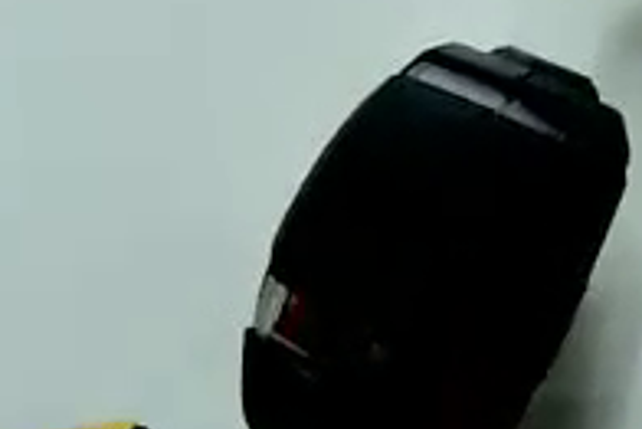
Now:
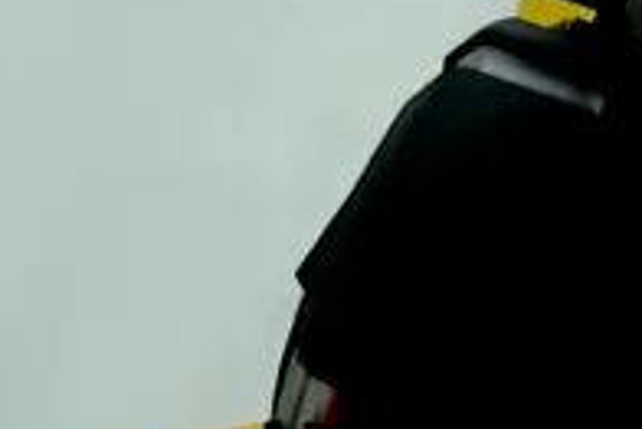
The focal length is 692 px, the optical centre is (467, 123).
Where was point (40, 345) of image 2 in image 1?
[88, 285]
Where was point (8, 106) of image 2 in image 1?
[68, 92]
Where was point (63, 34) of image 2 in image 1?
[119, 36]
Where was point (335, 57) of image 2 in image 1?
[355, 69]
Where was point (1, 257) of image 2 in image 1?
[58, 213]
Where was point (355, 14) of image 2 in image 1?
[374, 35]
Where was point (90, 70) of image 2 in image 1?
[142, 67]
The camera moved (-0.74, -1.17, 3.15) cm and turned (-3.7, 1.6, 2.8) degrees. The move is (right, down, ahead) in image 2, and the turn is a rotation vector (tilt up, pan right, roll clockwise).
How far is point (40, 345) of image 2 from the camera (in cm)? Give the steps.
In image 1: (88, 285)
Lens distortion: too large to triangulate
Depth ~ 12.5 cm
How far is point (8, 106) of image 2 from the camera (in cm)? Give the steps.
In image 1: (68, 92)
Lens distortion: too large to triangulate
Depth ~ 16.9 cm
